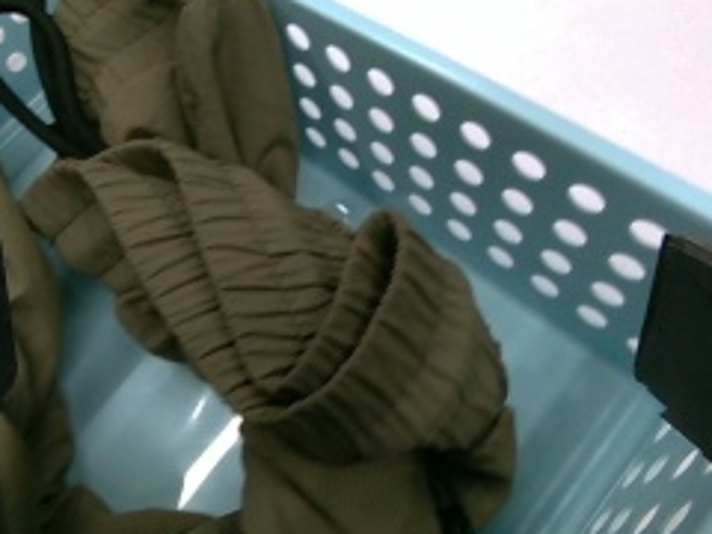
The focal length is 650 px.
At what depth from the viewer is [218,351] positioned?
5.59 inches

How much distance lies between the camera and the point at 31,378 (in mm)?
189

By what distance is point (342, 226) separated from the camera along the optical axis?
182mm

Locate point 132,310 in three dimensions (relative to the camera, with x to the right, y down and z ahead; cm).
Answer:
(-7.0, 1.3, 19.5)

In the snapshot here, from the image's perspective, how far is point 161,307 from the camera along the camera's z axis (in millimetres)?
150

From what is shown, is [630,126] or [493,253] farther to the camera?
[630,126]

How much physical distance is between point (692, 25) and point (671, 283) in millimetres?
202

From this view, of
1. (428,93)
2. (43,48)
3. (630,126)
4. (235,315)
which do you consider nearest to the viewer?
(235,315)

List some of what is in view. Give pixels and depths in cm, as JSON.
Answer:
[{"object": "basket wall", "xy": [479, 185], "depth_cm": 18.0}, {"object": "garment", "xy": [286, 274], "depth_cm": 15.4}]

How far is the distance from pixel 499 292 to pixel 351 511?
9.6 centimetres

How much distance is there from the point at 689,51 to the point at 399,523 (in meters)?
0.20

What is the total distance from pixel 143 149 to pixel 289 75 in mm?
57

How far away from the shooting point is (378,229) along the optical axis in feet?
0.45

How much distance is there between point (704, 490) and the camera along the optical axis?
12.9 cm

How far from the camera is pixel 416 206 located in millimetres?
213

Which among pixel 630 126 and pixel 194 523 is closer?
pixel 194 523

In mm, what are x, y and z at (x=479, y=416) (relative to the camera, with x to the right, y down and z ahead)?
(27, 33, 150)

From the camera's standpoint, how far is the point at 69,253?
19.5cm
